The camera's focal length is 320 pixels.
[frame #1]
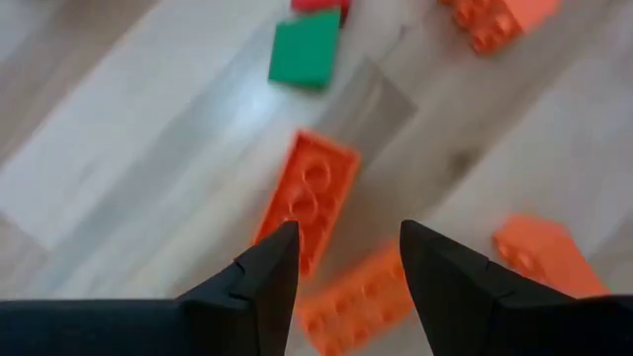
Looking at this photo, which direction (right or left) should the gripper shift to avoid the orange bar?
left
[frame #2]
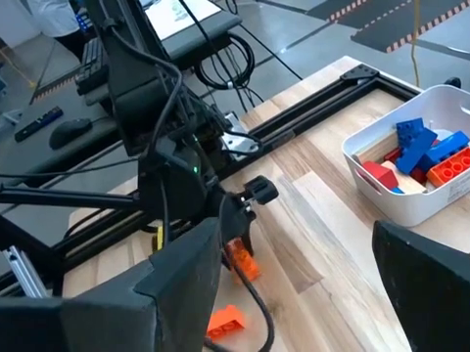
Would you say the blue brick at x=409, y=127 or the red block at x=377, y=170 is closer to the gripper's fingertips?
the red block
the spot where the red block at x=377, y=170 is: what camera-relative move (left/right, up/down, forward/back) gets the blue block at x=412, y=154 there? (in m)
0.047 m to the left, then 0.021 m down, then 0.006 m forward
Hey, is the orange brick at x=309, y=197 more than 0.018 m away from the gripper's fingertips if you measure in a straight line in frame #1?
yes
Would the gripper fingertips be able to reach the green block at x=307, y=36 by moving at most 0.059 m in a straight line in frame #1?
no
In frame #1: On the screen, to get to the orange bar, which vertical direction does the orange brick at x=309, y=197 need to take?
down
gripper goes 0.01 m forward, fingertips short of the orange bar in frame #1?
yes
